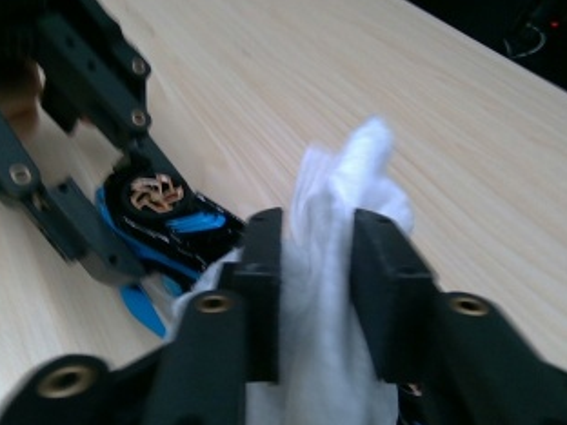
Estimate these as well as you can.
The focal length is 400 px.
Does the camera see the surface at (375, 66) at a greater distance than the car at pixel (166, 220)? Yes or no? Yes
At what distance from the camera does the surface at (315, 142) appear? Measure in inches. Around 10 inches
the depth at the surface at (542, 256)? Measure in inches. Around 9 inches
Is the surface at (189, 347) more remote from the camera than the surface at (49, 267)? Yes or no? No
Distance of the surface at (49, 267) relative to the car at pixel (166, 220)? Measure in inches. Around 3 inches
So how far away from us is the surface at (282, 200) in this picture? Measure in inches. Around 9 inches
